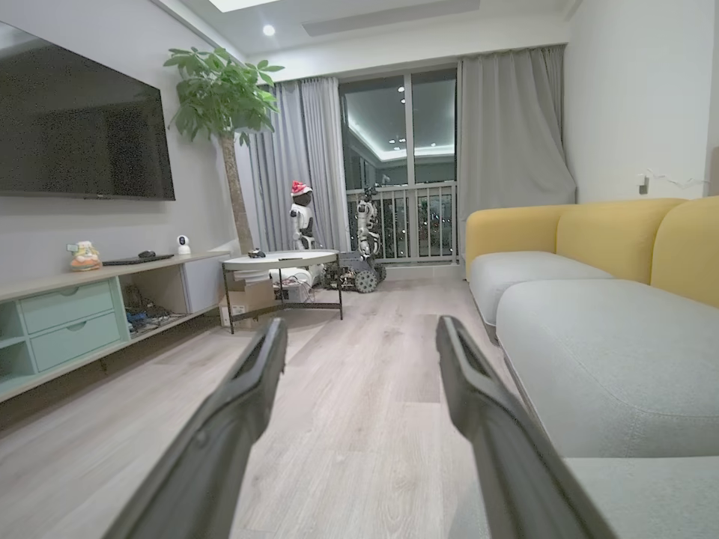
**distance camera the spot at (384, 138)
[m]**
About 4.177 metres from the camera.

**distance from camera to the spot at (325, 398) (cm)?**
Maybe 145.6 centimetres.

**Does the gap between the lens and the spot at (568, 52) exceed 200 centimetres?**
Yes.

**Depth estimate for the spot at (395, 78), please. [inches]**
Roughly 159.4 inches from the viewpoint.

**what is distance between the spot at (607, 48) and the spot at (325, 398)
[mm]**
About 3002 millimetres, straight-line.

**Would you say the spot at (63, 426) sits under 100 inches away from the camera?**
Yes.

